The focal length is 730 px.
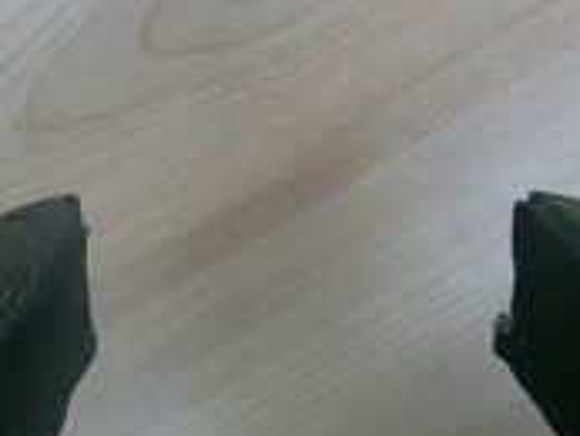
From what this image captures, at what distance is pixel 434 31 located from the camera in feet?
0.515

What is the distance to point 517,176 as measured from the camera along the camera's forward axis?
16.0 centimetres

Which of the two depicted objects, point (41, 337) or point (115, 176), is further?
point (115, 176)

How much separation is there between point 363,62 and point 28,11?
71 mm

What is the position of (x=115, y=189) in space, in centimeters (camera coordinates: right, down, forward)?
(-3.8, -0.6, 15.6)

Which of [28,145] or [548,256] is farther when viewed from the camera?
[28,145]

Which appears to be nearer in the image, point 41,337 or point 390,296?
point 41,337

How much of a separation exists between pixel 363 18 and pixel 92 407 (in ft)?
0.338

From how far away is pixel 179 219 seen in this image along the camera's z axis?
0.515 ft

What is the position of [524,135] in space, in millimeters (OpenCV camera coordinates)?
(50, -17, 159)

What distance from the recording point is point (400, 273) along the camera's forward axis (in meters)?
0.160

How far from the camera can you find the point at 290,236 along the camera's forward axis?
0.519 ft

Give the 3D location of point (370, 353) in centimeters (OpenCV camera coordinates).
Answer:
(1.8, 3.0, 16.1)

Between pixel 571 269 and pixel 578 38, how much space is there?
0.268 ft

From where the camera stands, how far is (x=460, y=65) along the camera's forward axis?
158 mm

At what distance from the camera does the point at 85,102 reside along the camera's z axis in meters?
0.154

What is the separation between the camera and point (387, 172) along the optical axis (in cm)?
15.9

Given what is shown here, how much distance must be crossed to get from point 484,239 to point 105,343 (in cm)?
8.6

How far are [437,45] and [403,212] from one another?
0.036 metres

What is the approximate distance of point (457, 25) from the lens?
15.7 centimetres

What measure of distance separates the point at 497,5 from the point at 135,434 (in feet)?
0.398
